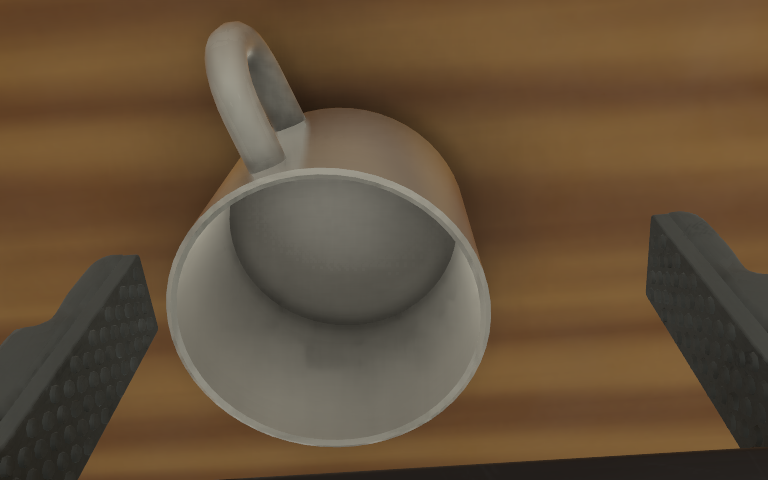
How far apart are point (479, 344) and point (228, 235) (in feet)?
0.334

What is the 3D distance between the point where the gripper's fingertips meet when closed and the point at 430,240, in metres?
0.100

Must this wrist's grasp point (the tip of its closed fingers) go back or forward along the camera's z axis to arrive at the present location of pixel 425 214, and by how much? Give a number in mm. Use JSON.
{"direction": "forward", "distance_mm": 94}

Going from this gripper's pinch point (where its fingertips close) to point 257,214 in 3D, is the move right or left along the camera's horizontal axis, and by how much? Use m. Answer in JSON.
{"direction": "left", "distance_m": 0.047}

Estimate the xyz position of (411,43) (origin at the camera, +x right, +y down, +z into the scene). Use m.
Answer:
(0.009, -0.064, 0.239)

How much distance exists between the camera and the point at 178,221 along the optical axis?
0.267 meters

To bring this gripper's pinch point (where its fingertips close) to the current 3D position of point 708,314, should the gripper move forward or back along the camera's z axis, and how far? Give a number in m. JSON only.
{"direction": "back", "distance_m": 0.035}

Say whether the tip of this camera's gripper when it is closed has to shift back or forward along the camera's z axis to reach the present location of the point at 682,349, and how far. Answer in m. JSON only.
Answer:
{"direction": "back", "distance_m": 0.021}

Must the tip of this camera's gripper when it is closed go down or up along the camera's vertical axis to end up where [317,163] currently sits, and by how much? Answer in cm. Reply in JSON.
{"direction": "up", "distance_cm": 2.7}

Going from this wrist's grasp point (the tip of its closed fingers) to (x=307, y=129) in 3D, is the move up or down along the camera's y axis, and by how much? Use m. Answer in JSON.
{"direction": "up", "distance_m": 0.041}

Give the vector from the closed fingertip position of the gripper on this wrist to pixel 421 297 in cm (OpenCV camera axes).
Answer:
(1.2, 1.4, 10.9)

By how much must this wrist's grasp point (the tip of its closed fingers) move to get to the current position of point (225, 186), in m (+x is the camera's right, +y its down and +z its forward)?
(-0.046, -0.022, 0.040)

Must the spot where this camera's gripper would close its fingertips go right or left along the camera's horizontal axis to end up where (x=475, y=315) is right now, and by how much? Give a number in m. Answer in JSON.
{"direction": "right", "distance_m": 0.024}

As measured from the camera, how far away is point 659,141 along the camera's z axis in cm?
25.2

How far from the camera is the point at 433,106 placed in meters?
0.248

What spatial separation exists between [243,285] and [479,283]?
0.100m

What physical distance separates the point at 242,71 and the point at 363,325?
12.0cm

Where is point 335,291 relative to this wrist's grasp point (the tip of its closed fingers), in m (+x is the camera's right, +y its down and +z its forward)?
(-0.020, 0.012, 0.108)

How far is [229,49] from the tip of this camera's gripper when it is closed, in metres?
0.074

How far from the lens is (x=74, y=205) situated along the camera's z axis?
0.265m
